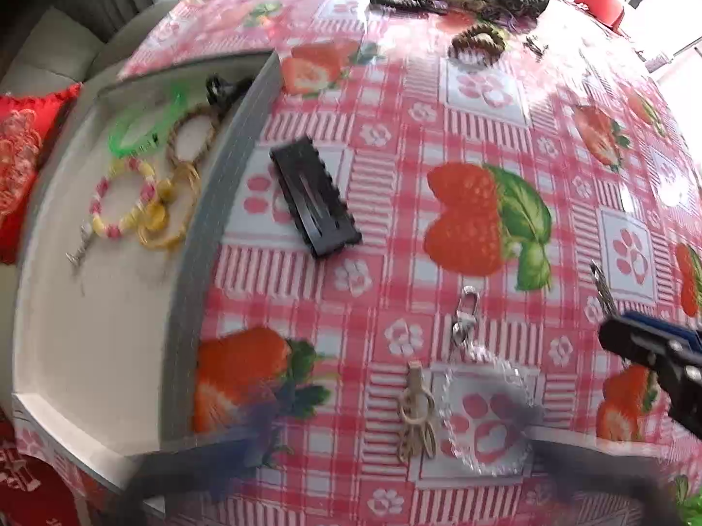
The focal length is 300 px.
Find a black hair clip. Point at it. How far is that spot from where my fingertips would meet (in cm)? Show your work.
Where the fingertips would meet: at (390, 374), depth ≈ 13.1 cm
Black hair clip: at (324, 222), depth ≈ 16.9 cm
Forward = object depth - fingertip depth = 16.9 - 13.1 = 3.8 cm
Right of the fingertips ≈ -3.9 cm
Down from the fingertips ≈ -7.8 cm
Straight-line distance = √(forward² + right² + down²) = √(3.8² + (-3.9)² + (-7.8)²) = 9.5 cm
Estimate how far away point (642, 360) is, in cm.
11.1
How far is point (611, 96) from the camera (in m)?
0.25
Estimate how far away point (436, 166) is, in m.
0.19
